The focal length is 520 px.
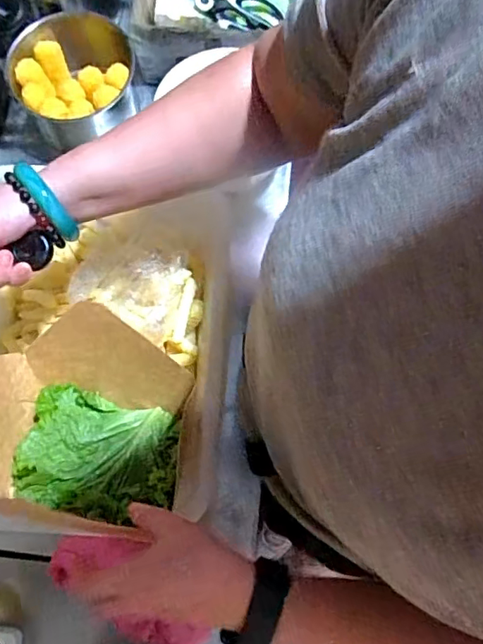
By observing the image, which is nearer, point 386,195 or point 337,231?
point 386,195

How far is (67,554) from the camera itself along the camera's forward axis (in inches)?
20.10

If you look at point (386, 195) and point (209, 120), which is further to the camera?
point (209, 120)

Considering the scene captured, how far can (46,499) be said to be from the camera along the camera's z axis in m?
0.440

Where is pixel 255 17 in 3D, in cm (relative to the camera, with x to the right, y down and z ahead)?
(1.7, -39.4, 69.0)

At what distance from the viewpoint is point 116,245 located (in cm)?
56.3

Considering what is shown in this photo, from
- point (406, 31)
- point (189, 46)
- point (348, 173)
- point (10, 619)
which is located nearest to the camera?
point (406, 31)

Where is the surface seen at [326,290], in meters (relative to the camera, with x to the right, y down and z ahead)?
(0.043, -0.016, 0.266)

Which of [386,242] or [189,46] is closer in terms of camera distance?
[386,242]

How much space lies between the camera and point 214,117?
39.4 centimetres

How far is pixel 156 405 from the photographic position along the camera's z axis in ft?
1.648

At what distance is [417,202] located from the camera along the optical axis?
225 mm

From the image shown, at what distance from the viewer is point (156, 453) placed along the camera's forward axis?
47.1 centimetres

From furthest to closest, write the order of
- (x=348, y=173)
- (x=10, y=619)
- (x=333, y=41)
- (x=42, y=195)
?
(x=10, y=619)
(x=42, y=195)
(x=333, y=41)
(x=348, y=173)

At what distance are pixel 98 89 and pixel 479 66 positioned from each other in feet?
1.743

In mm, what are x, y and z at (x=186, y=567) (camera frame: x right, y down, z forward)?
(-40, 177, 364)

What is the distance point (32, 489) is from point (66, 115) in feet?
1.396

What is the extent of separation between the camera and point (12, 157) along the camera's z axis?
0.679 m

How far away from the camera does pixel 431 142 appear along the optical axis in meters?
0.216

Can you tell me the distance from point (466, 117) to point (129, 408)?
40.2 centimetres

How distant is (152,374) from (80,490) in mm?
122

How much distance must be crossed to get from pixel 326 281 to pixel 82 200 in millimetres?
237

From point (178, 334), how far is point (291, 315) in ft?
0.907
